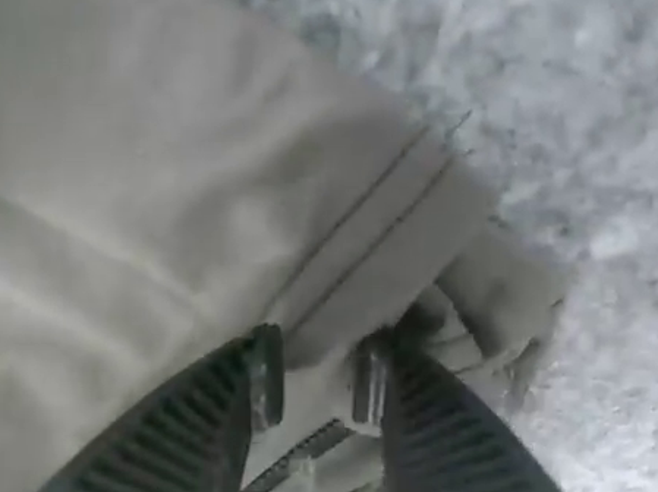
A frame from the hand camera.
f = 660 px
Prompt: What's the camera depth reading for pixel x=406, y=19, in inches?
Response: Its depth is about 5.3 in.

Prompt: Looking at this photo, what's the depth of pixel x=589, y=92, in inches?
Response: Roughly 5.6 in from the viewpoint.

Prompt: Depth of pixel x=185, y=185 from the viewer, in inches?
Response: Roughly 5.5 in from the viewpoint.

